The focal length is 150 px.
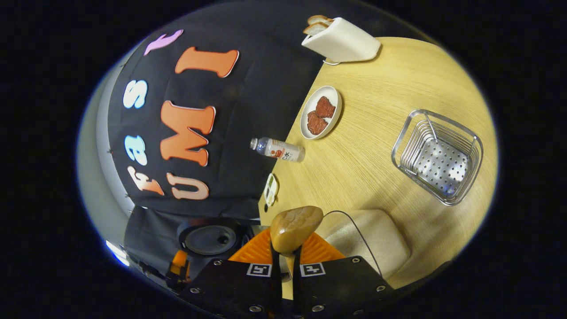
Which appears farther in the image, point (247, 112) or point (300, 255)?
point (247, 112)

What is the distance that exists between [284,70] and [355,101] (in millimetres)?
399

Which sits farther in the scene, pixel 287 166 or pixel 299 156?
pixel 287 166

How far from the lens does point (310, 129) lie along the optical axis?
0.495 metres

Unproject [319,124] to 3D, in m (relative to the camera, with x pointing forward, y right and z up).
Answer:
(0.448, 0.118, 0.145)

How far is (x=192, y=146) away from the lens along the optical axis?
63.8 centimetres

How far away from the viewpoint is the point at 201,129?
1.982 ft

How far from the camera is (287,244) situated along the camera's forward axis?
8.7 cm

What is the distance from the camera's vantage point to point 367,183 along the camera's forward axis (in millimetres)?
256

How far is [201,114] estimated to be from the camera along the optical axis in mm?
556

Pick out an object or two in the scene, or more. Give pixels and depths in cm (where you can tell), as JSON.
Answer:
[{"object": "metal wire basket", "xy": [438, 157]}, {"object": "wooden spoon", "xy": [296, 227], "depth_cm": 8.5}, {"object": "small bottle", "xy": [278, 149], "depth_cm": 46.6}, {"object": "pale wooden table", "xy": [368, 145], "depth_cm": 27.0}]

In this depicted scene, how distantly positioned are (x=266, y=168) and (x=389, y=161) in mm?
717

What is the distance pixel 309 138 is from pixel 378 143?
0.828ft

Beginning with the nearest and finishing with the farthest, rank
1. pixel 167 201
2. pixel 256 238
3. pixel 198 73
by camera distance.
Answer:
pixel 256 238, pixel 198 73, pixel 167 201

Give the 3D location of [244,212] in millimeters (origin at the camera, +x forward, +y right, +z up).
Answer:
(1032, -312, -443)

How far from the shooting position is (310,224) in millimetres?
87

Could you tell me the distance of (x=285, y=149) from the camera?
47.3cm

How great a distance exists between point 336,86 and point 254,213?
1.107 m
